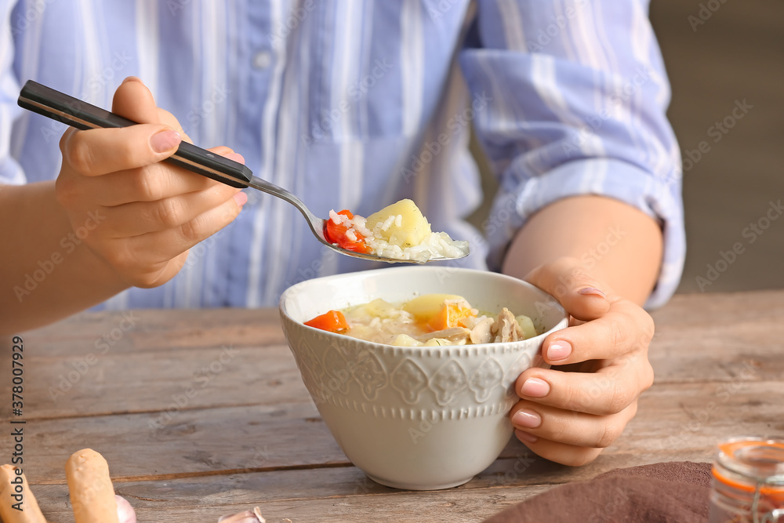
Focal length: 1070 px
(1) Estimate the physical length of the piece of carrot located at column 341, row 237 from the picture.
Solution: around 2.5 cm
(2) What's the range from the camera to the metal spoon?
Solution: around 46.1 cm
(3) teleop here, will the piece of carrot located at column 341, row 237 fit between the pads at 4 cm open?
Solution: yep
(4) Could you tell me the width of the piece of potato located at column 406, row 226?
Solution: around 2.3 cm
(5) Give the depth of the piece of carrot located at column 341, row 237 relative to the camera.
Solution: around 52.5 cm
(6) Straight-line distance, the piece of potato located at column 406, row 226 to the metal spoon located at column 180, row 158?
Solution: around 11.8 cm
(7) Along whichever side is longest, how long is the metal spoon?
Solution: around 19.9 cm
